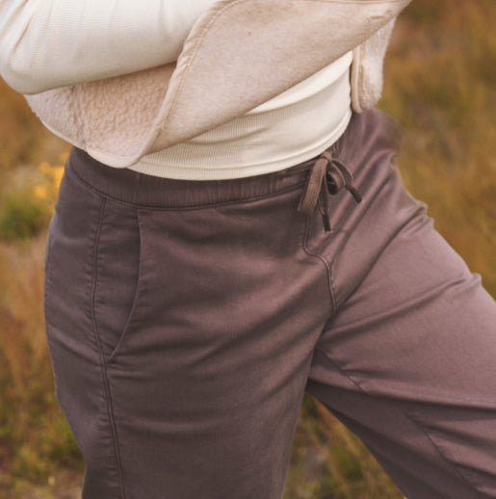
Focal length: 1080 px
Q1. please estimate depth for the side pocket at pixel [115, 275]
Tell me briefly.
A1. The depth is 115.1 cm.

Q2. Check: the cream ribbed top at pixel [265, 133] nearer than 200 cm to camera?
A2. Yes

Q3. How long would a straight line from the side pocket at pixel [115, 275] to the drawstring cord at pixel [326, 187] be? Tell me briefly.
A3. Somewhere around 24.4 cm.

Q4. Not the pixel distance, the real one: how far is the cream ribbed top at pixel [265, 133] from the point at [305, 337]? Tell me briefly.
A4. It's about 23.6 cm.

